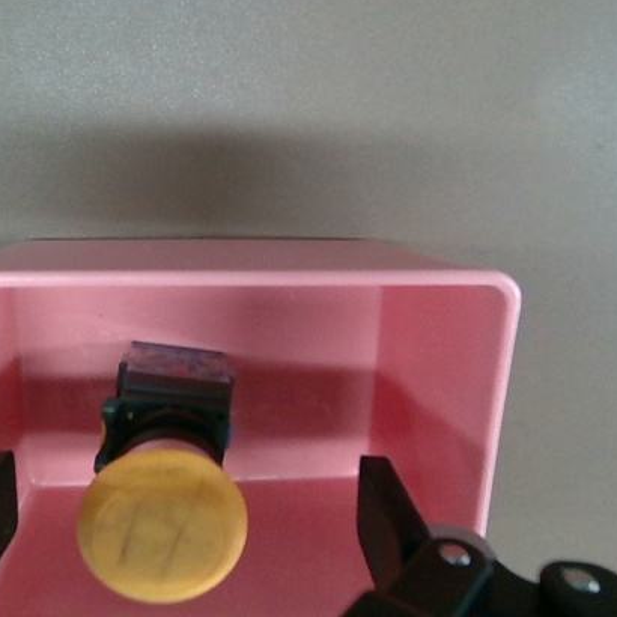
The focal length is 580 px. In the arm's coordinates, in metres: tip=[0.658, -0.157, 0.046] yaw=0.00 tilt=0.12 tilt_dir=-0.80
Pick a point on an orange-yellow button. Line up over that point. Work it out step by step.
Orange-yellow button: at (161, 530)
Going straight down, the gripper lands at: (192, 470)
Gap right in the picture: about -0.008 m
Gap up in the picture: about 0.006 m (measured in the arm's xy plane; from this camera angle, the point appears below the landing spot)
Picture right, in the arm's axes = (cos(yaw), sin(yaw)) = (cos(0.00), sin(0.00)) = (1.000, 0.000)
Picture up, in the arm's axes = (-sin(yaw), cos(yaw)) = (0.000, 1.000)
Move = gap right * picture right + gap up * picture up = -0.008 * (1.000, 0.000) + 0.006 * (0.000, 1.000) = (-0.008, 0.006) m
New position = tip + move = (0.658, -0.157) + (-0.008, 0.006) = (0.650, -0.151) m
Length of the move = sqrt((-0.008)^2 + 0.006^2) = 0.010 m
Lined up before the move (within 0.02 m)? 0.010 < 0.02, so yes
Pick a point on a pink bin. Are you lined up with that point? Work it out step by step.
Pink bin: at (199, 280)
Going straight down, the gripper lands at: (192, 470)
Gap right in the picture: about 0.002 m
Gap up in the picture: about 0.060 m
Picture right, in the arm's axes = (cos(yaw), sin(yaw)) = (cos(0.00), sin(0.00)) = (1.000, 0.000)
Picture up, in the arm's axes = (-sin(yaw), cos(yaw)) = (0.000, 1.000)
Move = gap right * picture right + gap up * picture up = 0.002 * (1.000, 0.000) + 0.060 * (0.000, 1.000) = (0.002, 0.060) m
New position = tip + move = (0.658, -0.157) + (0.002, 0.060) = (0.660, -0.097) m
Length of the move = sqrt(0.002^2 + 0.060^2) = 0.060 m
Lined up (within 0.02 m)? 0.060 >= 0.02, so no
